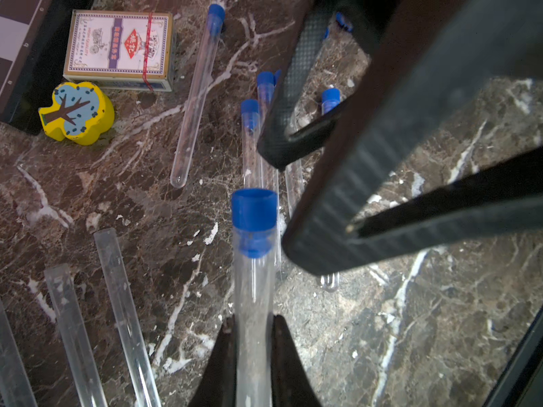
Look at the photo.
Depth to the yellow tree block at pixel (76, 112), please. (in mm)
around 176 millimetres
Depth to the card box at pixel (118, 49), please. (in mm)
around 182 millimetres
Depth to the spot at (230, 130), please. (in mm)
around 204 millimetres
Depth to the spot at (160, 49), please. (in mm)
around 186 millimetres
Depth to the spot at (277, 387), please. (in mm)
around 65 millimetres
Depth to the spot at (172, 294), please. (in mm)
around 183 millimetres
